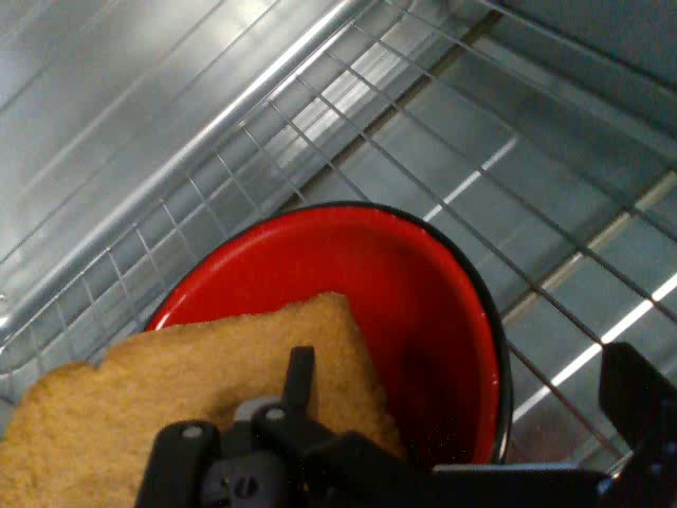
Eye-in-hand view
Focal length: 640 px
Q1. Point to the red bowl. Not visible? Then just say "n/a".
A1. 424,286

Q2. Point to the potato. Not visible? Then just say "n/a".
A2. n/a

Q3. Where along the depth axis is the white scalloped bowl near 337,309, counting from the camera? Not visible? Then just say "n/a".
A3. n/a

